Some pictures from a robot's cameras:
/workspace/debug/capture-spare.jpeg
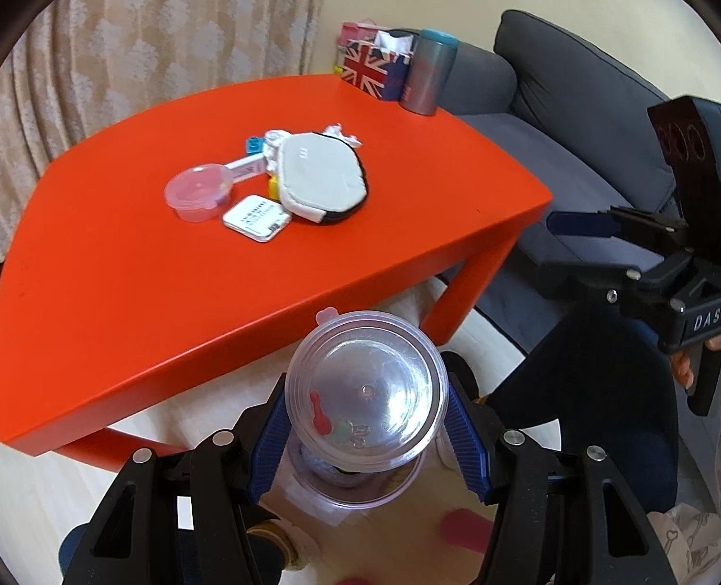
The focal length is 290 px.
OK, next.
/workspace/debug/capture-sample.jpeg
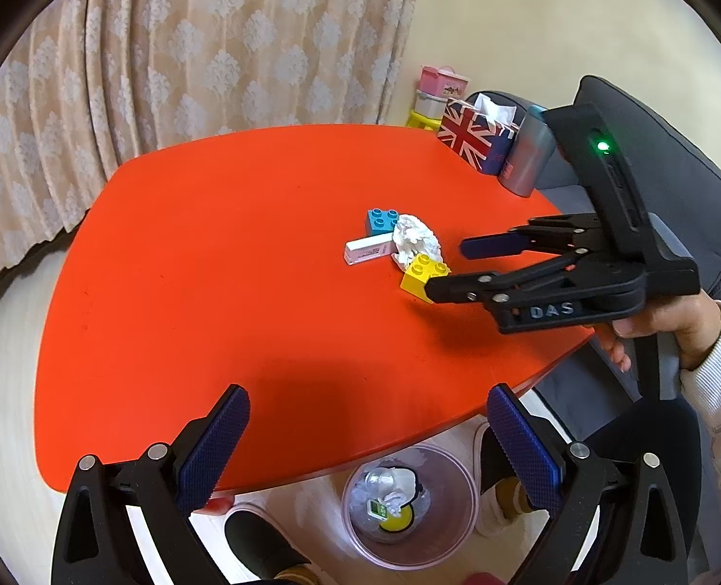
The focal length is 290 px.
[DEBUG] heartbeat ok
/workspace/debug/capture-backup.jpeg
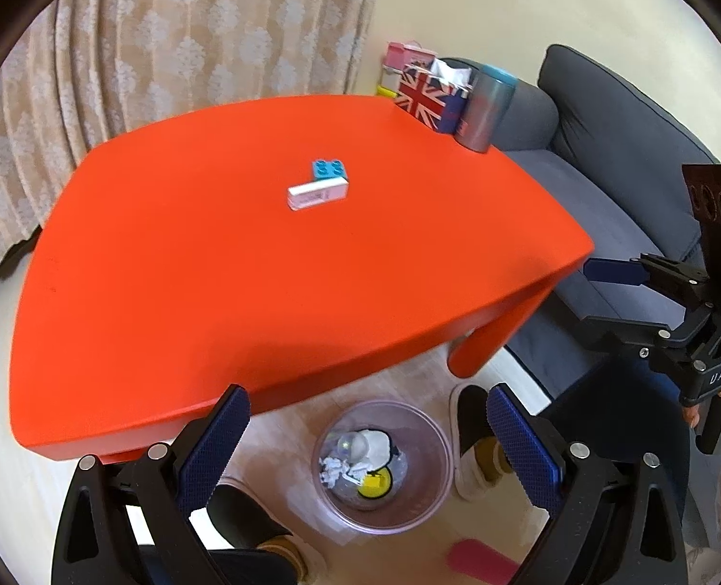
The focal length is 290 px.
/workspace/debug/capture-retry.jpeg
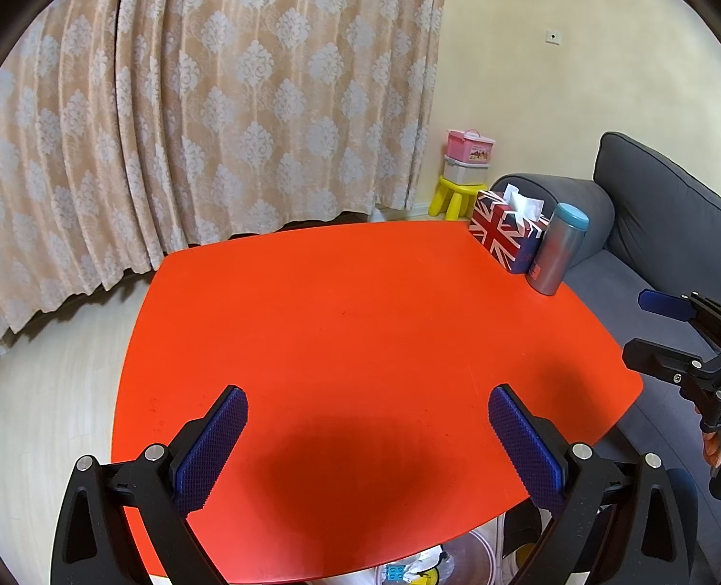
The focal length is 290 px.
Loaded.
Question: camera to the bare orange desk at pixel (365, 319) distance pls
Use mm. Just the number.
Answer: 376

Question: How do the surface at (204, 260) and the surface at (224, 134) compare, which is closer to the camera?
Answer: surface at (204, 260)

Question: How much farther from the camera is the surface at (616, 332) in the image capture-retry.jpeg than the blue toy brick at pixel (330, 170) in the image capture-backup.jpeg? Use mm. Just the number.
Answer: 161

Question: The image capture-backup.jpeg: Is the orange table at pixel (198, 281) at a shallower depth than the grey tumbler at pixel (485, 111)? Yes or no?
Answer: Yes.

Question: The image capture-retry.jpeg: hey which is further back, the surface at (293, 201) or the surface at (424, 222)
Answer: surface at (293, 201)

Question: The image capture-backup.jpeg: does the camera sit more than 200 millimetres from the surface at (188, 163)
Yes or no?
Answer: Yes.

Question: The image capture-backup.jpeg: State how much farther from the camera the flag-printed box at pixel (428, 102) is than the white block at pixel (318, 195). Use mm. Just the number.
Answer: 184

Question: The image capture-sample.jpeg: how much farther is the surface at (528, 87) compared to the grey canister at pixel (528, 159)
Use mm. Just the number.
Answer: 623

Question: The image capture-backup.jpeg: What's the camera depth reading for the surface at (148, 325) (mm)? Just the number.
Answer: 164

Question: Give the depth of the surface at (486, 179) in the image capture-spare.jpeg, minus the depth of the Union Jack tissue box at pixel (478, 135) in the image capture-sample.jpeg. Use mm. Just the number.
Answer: -101

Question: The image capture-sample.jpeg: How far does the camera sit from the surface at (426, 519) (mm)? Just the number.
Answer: 438

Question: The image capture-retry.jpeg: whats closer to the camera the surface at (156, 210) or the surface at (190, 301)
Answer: surface at (190, 301)

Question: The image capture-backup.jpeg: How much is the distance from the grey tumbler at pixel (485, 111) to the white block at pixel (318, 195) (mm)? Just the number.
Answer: 338

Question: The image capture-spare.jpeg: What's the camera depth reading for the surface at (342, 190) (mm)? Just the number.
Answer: 226

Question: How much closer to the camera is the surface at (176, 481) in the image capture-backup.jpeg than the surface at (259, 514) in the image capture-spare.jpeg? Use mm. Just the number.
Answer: 334

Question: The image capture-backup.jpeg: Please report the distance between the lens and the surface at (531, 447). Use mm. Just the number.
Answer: 69

